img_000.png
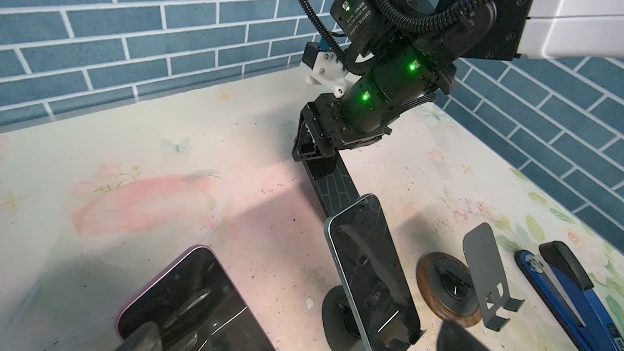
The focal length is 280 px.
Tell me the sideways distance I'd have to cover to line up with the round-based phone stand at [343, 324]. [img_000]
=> 5.9 cm to the right
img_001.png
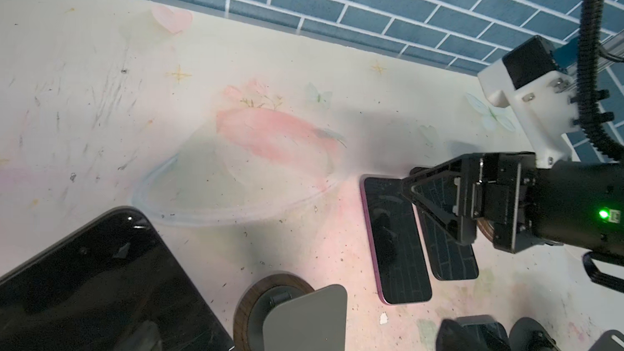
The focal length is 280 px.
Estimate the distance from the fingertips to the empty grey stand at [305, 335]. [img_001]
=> 13.2 cm
